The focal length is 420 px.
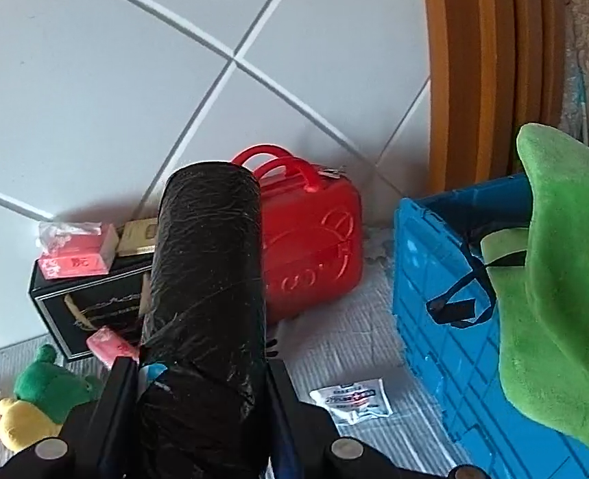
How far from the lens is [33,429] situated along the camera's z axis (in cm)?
48.7

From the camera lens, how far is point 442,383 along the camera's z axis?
0.476 meters

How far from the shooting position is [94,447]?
71mm

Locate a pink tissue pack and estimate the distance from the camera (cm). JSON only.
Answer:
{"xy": [72, 250], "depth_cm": 59.8}

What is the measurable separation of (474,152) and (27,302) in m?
1.071

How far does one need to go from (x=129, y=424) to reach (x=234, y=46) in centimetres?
73.3

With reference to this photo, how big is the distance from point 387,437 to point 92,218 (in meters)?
0.634

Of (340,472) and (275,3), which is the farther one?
(275,3)

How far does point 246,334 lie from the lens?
11.1 centimetres

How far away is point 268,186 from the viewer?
0.702 m

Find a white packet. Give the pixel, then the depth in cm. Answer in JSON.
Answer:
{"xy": [350, 397], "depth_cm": 60.6}

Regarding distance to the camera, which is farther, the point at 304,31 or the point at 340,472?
the point at 304,31

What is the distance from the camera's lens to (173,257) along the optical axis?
12.5 cm

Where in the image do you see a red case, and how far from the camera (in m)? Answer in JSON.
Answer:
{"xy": [313, 244], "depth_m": 0.704}

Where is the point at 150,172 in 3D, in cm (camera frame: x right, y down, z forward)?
(-26.1, -12.6, 73.7)

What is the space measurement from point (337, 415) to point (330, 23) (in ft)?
2.315

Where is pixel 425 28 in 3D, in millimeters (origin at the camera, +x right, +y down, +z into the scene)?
(332, -486, 874)

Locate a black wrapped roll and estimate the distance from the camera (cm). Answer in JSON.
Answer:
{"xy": [199, 368], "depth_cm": 9.8}

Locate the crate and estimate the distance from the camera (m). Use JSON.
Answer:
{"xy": [469, 346], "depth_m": 0.410}

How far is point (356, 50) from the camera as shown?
0.820 m

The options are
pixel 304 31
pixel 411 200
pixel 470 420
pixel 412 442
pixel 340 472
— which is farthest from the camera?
pixel 304 31

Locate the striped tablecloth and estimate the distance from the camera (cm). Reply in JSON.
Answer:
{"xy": [415, 440], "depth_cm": 55.4}

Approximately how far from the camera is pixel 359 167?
37.85 inches
